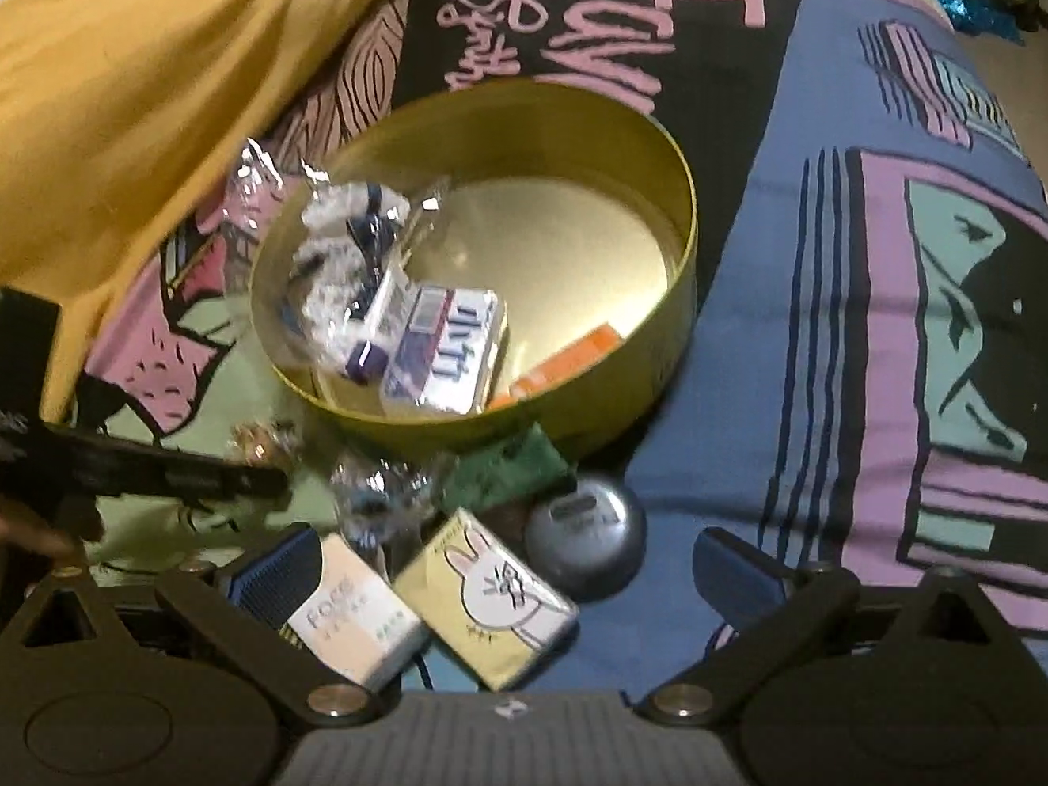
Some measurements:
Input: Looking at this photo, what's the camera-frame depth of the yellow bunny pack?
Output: 25.6 centimetres
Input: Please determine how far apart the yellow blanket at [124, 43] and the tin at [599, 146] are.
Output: 45.2 centimetres
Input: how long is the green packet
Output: 6.3 centimetres
